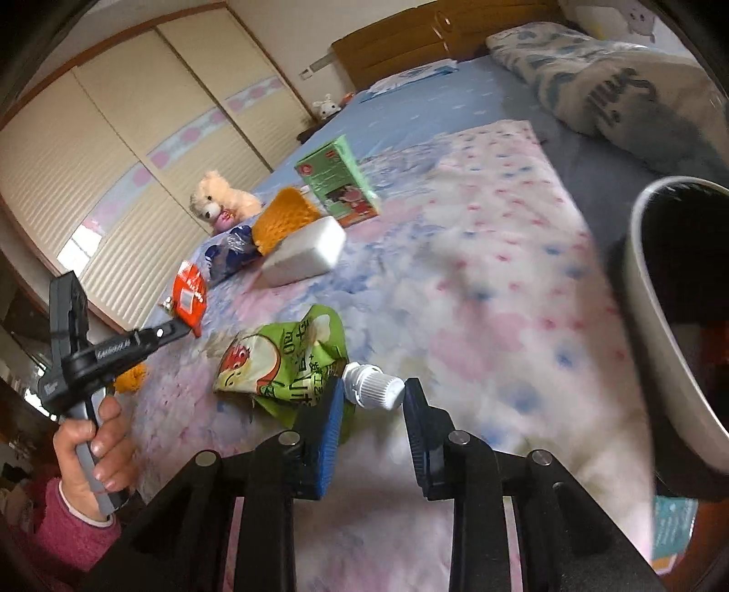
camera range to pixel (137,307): 1101 millimetres
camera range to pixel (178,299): 221 millimetres
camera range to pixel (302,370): 127 millimetres
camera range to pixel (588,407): 86 millimetres
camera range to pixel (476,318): 142 millimetres
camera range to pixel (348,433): 137 millimetres
